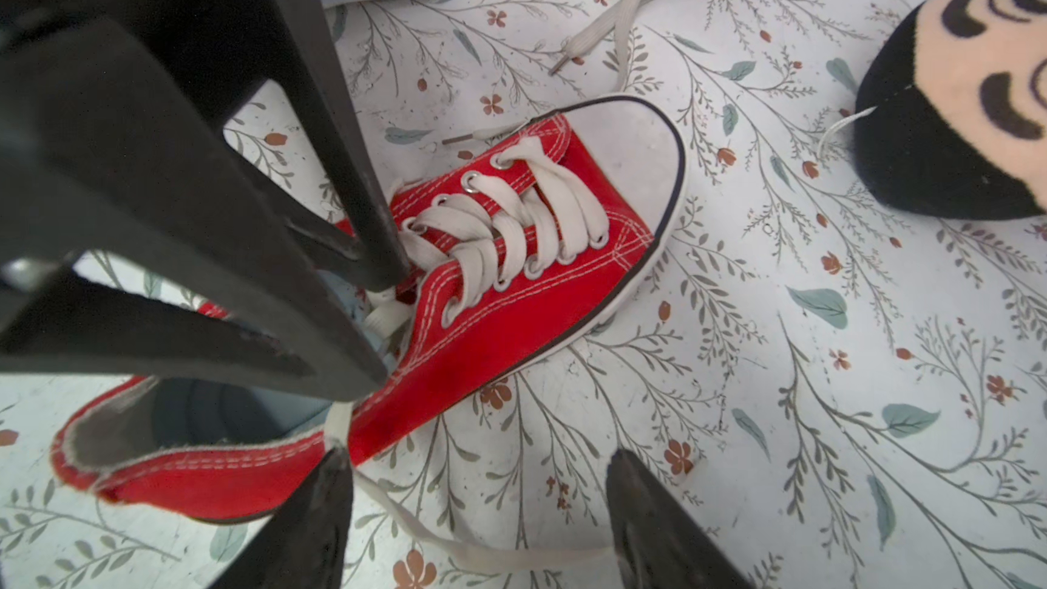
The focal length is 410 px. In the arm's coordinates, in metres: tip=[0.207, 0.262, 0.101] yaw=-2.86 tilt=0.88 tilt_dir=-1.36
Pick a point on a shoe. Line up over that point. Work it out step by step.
Shoe: at (531, 236)
Going straight down, the gripper lands at: (465, 455)
Error right in the image ≈ 0.021 m
Error up in the image ≈ 0.072 m
Image right, in the arm's axes = (cos(yaw), sin(yaw)) = (cos(-2.86), sin(-2.86)) = (-0.961, -0.278)
Image up, in the arm's axes = (-sin(yaw), cos(yaw)) = (0.278, -0.961)
Move = error right * image right + error up * image up = 0.021 * (-0.961, -0.278) + 0.072 * (0.278, -0.961) = (0.000, -0.075) m
Target = tip + move = (0.207, 0.262) + (0.000, -0.075) = (0.207, 0.187) m
Length of the move = sqrt(0.000^2 + (-0.075)^2) = 0.075 m
Lined up to begin with (within 0.02 m)? 0.075 >= 0.02, so no
